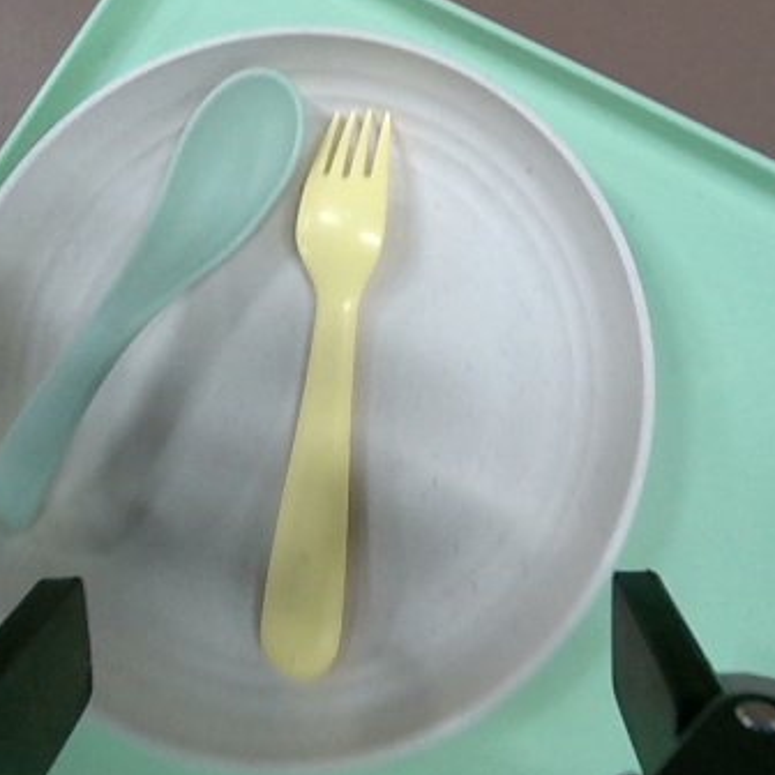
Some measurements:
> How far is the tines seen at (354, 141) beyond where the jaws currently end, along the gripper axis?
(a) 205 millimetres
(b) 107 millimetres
b
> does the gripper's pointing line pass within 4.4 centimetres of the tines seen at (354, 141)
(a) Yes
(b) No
b
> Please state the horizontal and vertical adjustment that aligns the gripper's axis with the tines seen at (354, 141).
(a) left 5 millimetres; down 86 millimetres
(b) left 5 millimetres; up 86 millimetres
b
